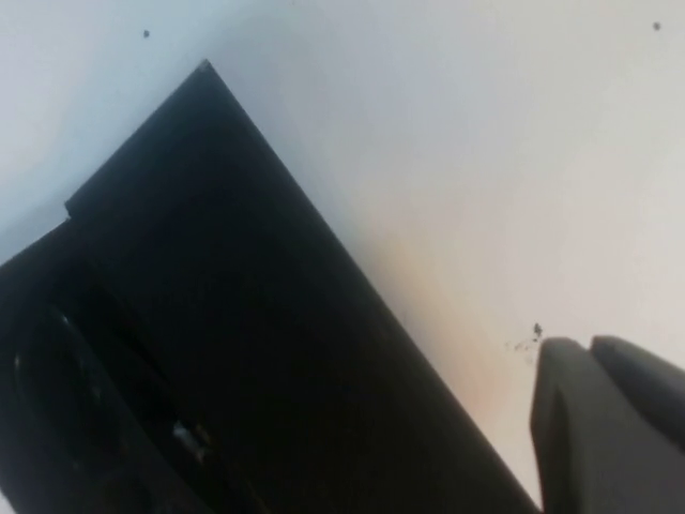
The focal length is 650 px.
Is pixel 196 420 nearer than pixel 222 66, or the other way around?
pixel 196 420

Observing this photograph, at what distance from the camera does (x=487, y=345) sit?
24.6 cm

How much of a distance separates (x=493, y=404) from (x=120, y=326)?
0.14m

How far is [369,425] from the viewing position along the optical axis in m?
0.19

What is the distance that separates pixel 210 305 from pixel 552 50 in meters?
0.17

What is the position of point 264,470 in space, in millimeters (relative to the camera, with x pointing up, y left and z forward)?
(-61, 23, 199)

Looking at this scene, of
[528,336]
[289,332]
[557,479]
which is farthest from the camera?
[528,336]

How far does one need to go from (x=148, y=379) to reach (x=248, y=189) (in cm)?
7.1

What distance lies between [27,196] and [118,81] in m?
0.06

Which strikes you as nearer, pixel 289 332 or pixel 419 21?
pixel 289 332

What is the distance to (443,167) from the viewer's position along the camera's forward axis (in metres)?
0.26

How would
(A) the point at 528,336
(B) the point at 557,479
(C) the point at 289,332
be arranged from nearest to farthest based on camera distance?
(B) the point at 557,479, (C) the point at 289,332, (A) the point at 528,336

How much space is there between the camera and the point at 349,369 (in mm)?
191

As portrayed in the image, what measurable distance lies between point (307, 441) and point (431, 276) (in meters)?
0.09

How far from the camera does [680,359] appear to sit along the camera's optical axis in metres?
0.24

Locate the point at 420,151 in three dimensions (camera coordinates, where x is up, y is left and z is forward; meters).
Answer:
(0.048, -0.032, 0.259)

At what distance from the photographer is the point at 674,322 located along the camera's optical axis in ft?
0.80

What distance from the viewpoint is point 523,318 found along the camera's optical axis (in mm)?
247

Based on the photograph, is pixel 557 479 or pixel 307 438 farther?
pixel 307 438

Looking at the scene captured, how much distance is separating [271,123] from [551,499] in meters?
0.19

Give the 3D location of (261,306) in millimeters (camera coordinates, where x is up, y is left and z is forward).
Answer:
(-11, 24, 196)

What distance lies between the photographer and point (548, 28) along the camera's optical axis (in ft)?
0.86

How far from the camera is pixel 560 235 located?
25.1 centimetres
